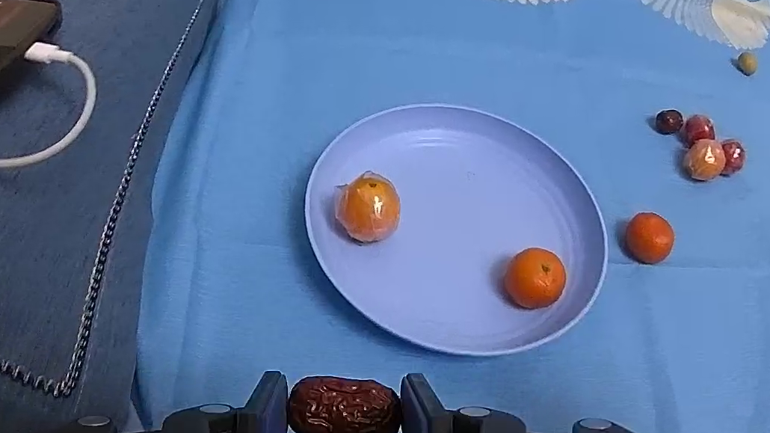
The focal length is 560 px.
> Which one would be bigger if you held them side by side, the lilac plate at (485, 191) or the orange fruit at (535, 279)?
the lilac plate
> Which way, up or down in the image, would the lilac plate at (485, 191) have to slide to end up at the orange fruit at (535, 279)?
down
